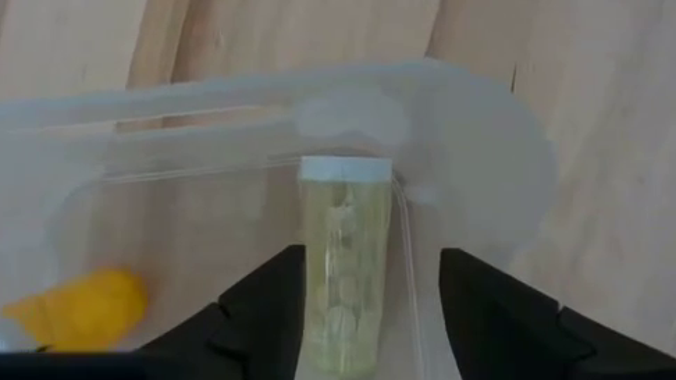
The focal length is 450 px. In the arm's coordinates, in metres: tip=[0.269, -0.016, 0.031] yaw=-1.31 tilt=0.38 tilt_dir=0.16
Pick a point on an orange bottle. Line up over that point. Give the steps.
Orange bottle: pixel (79, 309)
Spot straight below the gripper: (373, 263)
Error right in the picture ≈ -0.077 m
Error up in the picture ≈ -0.009 m
Picture right, in the arm's axes = (cos(yaw), sin(yaw)) = (cos(-1.31), sin(-1.31)) = (0.258, -0.966)
Picture up, in the arm's axes = (-sin(yaw), cos(yaw)) = (0.966, 0.258)
Move = error right × picture right + error up × picture up = -0.077 × (0.258, -0.966) + (-0.009) × (0.966, 0.258) = (-0.029, 0.072) m
New position = tip + move = (0.269, -0.016) + (-0.029, 0.072) = (0.240, 0.056) m
Length of the move = √((-0.029)² + 0.072²) = 0.078 m
Lined up already (within 0.02 m)? 0.078 ≥ 0.02, so no
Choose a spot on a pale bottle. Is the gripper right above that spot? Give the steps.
Pale bottle: pixel (345, 266)
Spot straight below the gripper: (373, 263)
Error right in the picture ≈ -0.009 m
Error up in the picture ≈ -0.001 m
Picture right, in the arm's axes = (cos(yaw), sin(yaw)) = (cos(-1.31), sin(-1.31)) = (0.258, -0.966)
Picture up, in the arm's axes = (-sin(yaw), cos(yaw)) = (0.966, 0.258)
Move = error right × picture right + error up × picture up = -0.009 × (0.258, -0.966) + (-0.001) × (0.966, 0.258) = (-0.003, 0.008) m
New position = tip + move = (0.269, -0.016) + (-0.003, 0.008) = (0.266, -0.008) m
Length of the move = √((-0.003)² + 0.008²) = 0.009 m
Lined up (within 0.02 m)? 0.009 < 0.02, so yes
